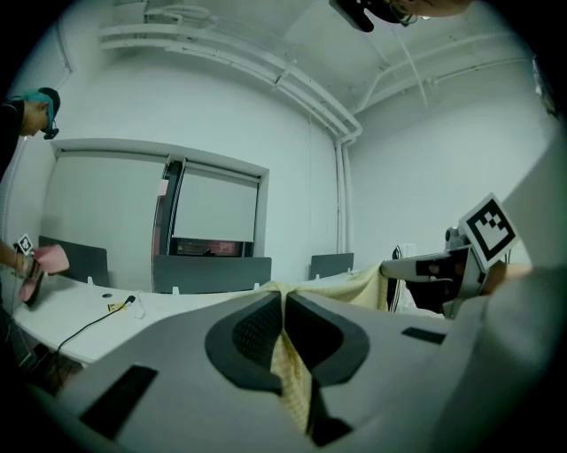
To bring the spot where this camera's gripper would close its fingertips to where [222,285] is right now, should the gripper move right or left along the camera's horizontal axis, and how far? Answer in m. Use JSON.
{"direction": "left", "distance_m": 0.419}

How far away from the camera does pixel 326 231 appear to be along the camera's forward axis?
1.558 meters

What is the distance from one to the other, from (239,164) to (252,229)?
600 mm

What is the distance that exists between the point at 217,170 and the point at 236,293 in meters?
1.006

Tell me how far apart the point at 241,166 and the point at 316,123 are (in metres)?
1.405

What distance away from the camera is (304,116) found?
1511mm

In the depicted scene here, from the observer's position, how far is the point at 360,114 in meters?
1.736

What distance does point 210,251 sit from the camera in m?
1.072

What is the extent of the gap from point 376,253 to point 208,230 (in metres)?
1.903

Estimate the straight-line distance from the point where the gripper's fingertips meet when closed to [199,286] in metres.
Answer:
0.897

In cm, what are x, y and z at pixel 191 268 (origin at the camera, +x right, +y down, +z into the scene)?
(-57.2, 26.5, 71.9)

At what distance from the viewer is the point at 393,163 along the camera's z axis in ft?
4.525

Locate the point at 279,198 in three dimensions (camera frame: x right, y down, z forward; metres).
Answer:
(-0.039, -0.251, 1.200)

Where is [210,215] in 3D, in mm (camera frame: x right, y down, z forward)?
(-610, -89, 1031)

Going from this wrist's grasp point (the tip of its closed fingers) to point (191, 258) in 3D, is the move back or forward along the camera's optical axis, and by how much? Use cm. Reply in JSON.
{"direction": "forward", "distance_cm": 61.2}

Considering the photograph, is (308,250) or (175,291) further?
(308,250)

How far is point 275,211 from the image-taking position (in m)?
1.164

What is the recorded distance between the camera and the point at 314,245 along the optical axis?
4.692 ft

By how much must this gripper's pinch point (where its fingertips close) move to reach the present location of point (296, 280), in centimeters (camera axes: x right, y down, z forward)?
(11.4, 47.6, 114.4)

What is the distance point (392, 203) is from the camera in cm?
140.5

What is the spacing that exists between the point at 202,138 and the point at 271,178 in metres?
0.666

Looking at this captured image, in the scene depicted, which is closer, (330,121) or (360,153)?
(330,121)

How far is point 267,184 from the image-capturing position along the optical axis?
116.1 cm

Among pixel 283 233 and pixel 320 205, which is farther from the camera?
pixel 320 205

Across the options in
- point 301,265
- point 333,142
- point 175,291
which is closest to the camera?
point 175,291

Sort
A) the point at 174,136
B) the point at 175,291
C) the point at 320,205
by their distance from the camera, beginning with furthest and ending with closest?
1. the point at 320,205
2. the point at 174,136
3. the point at 175,291

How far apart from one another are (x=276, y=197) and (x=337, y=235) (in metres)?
0.991
